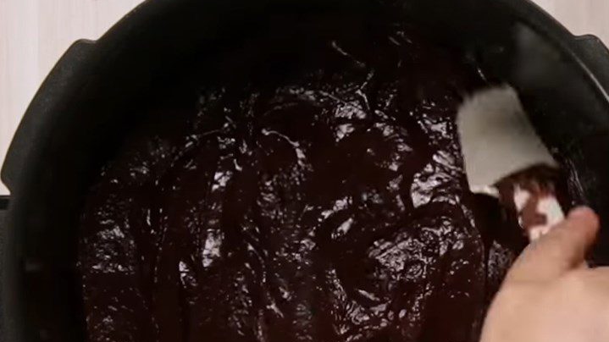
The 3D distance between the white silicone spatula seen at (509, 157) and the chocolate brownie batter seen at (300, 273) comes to 110 millimetres.
